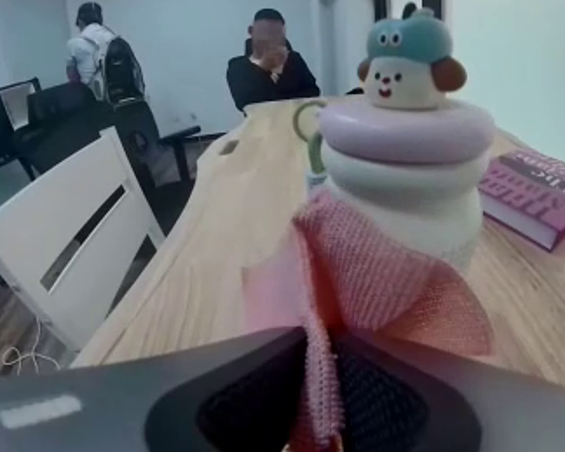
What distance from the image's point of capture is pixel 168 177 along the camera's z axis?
2538 mm

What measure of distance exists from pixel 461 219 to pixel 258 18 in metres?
1.590

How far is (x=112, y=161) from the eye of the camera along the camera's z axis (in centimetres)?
48.3

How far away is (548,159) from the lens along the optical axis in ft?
0.983

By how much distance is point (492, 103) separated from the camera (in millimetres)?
841

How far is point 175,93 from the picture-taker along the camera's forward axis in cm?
305.9

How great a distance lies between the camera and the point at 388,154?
8.8cm

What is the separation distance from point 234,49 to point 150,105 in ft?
4.370

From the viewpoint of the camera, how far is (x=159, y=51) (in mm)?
2747

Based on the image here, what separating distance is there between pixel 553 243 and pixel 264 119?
841 millimetres

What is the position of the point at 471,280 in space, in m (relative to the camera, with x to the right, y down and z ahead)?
(0.169, 0.054, 0.201)

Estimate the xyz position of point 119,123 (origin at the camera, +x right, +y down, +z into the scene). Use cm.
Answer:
(-86.9, -51.3, 122.6)

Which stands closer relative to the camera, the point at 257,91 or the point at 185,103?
the point at 257,91

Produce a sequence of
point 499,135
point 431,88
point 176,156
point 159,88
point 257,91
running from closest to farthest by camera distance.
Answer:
point 431,88, point 499,135, point 176,156, point 257,91, point 159,88

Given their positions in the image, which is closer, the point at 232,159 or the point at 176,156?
the point at 232,159

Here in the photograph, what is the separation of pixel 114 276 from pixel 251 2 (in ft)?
10.964

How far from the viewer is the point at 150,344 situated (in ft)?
0.679

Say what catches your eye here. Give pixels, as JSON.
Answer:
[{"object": "pink mesh cloth", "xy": [363, 280]}]
